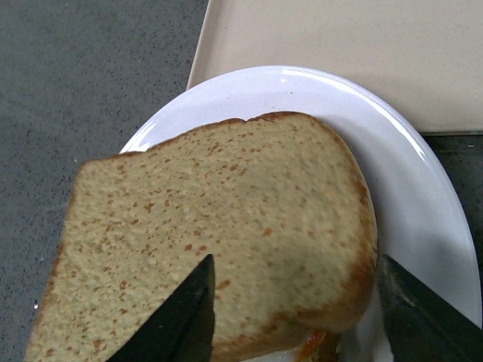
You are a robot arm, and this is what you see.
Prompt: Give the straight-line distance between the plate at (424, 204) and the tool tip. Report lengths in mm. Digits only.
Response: 67

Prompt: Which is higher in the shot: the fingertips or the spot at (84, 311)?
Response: the fingertips

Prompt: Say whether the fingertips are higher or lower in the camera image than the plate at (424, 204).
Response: lower

